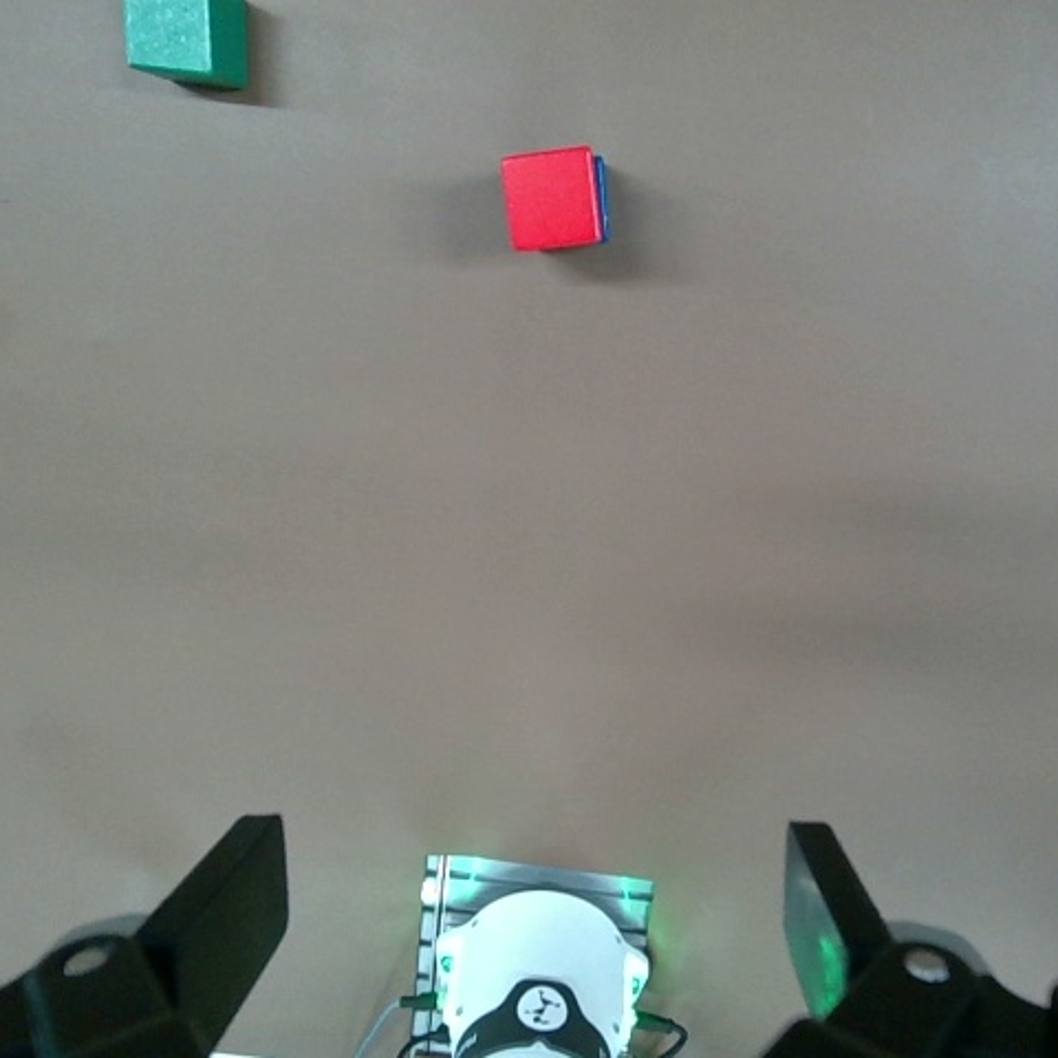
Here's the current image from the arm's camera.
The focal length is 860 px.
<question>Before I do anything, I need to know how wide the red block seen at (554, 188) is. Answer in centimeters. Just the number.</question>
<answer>5.3</answer>
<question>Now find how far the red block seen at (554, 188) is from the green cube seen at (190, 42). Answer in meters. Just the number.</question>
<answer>0.222</answer>
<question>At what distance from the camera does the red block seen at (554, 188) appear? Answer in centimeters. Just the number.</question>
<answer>46.8</answer>
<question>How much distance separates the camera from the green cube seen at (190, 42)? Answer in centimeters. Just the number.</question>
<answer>47.5</answer>
